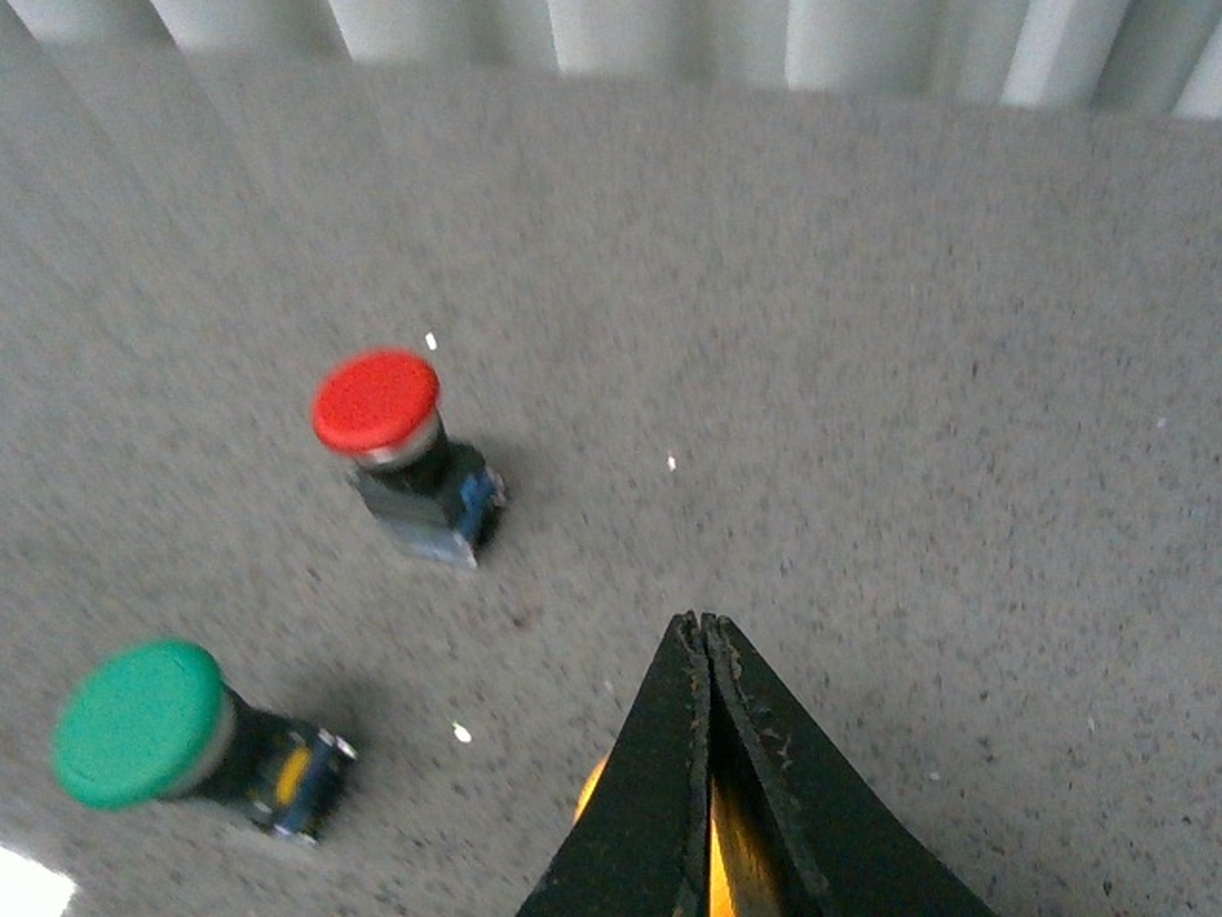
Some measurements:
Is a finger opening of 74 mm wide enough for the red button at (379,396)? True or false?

true

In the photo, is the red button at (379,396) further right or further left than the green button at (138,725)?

right

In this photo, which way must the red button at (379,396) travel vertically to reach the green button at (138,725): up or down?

down

